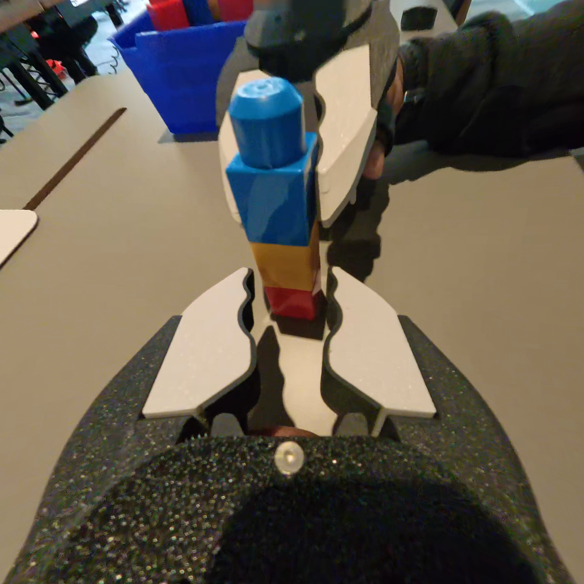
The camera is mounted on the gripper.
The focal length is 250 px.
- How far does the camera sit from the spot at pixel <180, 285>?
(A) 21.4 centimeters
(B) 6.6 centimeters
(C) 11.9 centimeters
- (A) 21.4 centimeters
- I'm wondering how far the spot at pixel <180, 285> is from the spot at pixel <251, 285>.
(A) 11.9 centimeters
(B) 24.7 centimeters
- (A) 11.9 centimeters
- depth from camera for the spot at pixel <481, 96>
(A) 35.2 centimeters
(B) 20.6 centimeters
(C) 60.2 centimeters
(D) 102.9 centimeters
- (B) 20.6 centimeters
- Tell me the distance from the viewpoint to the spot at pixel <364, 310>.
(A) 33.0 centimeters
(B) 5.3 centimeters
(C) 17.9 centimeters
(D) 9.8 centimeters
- (D) 9.8 centimeters
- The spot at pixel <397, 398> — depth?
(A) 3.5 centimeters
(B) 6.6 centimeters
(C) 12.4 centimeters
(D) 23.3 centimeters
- (B) 6.6 centimeters
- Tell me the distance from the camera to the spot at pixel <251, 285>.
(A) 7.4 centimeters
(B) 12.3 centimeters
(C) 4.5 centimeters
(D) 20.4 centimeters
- (B) 12.3 centimeters
